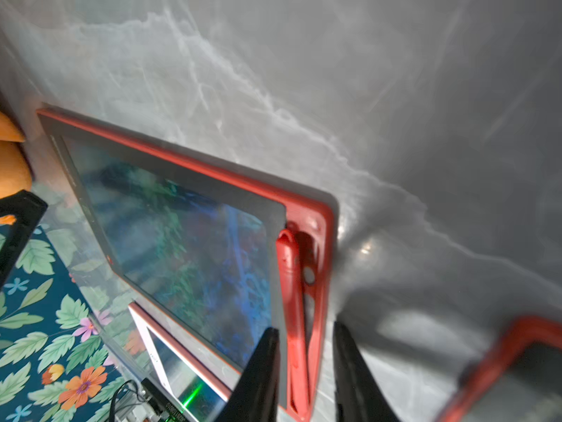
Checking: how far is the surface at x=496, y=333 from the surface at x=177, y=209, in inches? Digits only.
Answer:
4.9
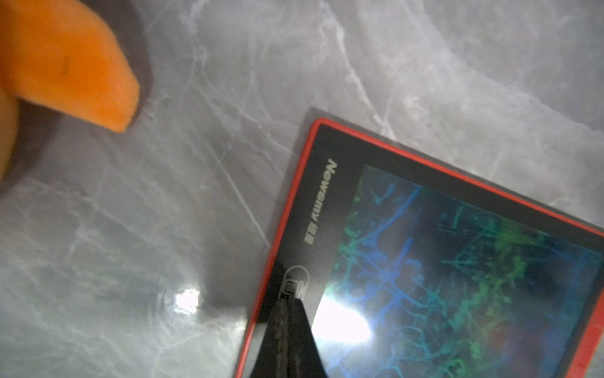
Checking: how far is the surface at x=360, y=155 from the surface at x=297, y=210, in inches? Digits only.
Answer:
1.5
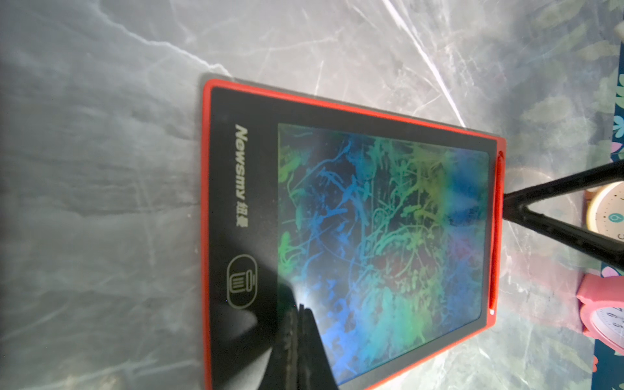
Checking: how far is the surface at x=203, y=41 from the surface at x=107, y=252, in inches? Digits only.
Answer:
3.0
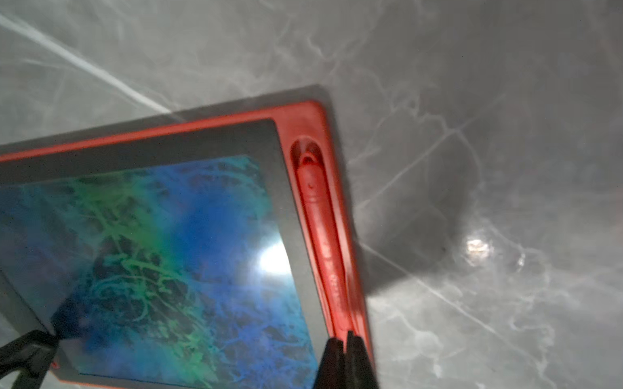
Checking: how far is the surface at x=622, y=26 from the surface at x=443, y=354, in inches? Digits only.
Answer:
4.4
